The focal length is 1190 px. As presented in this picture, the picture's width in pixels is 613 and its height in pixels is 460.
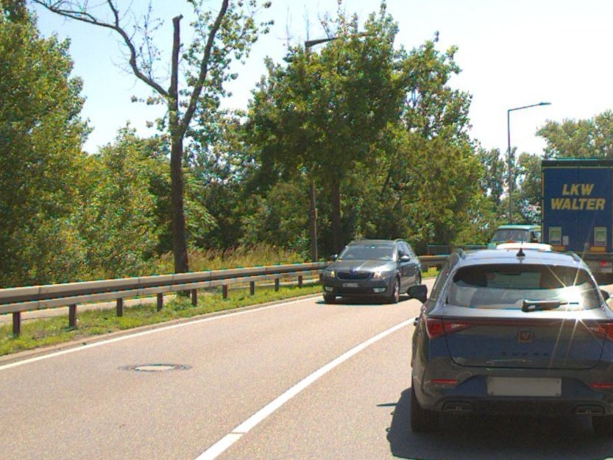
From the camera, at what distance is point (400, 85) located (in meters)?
37.6

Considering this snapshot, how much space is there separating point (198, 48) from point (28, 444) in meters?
17.6

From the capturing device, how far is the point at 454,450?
8.64 meters

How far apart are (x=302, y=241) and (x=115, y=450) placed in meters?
38.8

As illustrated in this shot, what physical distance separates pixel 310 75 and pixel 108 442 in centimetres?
2817

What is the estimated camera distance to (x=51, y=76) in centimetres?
2885

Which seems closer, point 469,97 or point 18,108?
point 18,108

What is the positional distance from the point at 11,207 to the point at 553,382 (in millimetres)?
22225

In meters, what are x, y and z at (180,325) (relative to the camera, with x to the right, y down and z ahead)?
(-2.13, 1.56, 20.64)

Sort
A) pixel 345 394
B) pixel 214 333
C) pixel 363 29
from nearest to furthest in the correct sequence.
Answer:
pixel 345 394 → pixel 214 333 → pixel 363 29

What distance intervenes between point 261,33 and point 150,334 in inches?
387

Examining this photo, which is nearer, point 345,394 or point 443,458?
point 443,458

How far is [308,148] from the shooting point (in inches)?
1442

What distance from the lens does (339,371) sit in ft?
45.5

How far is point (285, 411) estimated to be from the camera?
10670 mm

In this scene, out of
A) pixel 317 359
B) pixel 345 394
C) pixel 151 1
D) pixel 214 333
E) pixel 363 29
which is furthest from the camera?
pixel 363 29

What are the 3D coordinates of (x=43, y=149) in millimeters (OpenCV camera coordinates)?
(-5906, -1720, 27615)

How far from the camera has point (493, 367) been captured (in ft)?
27.8

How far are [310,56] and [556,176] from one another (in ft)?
31.6

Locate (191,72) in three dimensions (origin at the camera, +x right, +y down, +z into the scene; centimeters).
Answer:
(-245, -325, 2611)

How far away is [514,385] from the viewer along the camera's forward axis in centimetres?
846

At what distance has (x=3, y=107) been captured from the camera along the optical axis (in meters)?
27.9

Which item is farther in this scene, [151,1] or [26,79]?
[26,79]
